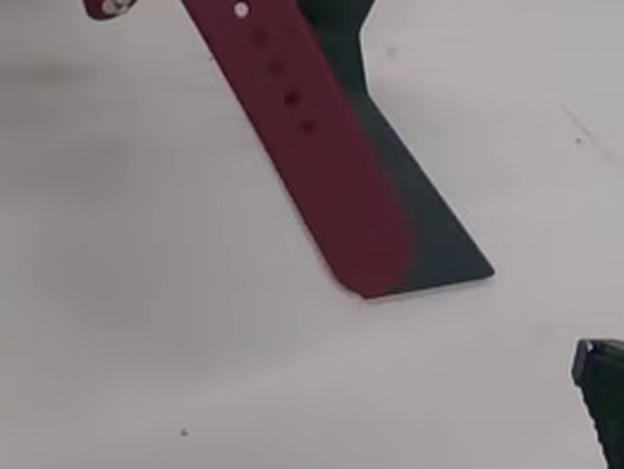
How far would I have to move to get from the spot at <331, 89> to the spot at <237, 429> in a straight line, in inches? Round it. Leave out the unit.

4

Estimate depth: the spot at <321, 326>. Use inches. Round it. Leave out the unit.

12

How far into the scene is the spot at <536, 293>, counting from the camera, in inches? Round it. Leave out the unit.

14

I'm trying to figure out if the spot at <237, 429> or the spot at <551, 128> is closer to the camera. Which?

spot at <237, 429>

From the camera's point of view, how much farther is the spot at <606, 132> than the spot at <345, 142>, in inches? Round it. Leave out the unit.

7

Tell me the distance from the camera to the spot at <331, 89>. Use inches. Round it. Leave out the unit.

10

